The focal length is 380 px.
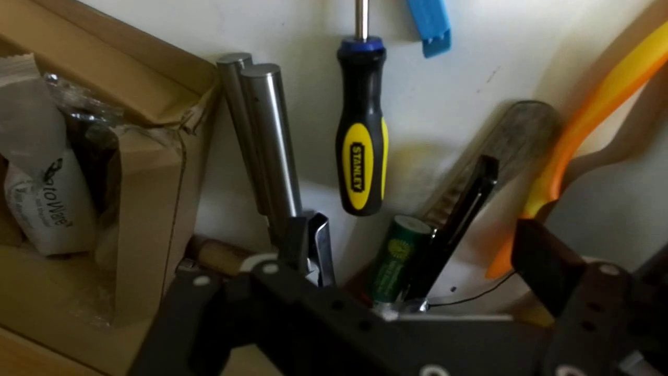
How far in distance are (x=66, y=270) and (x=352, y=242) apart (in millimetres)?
223

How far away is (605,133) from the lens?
0.178m

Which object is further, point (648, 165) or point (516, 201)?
point (516, 201)

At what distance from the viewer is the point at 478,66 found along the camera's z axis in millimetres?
178

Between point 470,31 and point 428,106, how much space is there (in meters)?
0.039

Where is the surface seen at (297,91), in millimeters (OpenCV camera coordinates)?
(-22, -54, 210)

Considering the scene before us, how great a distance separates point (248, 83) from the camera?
0.173m

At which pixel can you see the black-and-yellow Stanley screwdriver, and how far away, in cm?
(361, 130), 18.5 cm

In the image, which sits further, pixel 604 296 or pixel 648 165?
pixel 648 165

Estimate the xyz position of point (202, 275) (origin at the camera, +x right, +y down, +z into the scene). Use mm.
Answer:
(-38, 24, 108)

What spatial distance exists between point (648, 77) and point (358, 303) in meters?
0.149

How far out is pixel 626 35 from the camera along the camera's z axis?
0.157 metres

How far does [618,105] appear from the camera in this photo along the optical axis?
0.526 ft

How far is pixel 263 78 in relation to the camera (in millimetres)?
170

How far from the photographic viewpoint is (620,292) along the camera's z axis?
0.338ft

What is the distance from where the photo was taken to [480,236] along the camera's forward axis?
0.226m

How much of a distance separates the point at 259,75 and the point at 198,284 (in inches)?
3.94

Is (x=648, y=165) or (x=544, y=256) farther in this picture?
(x=648, y=165)
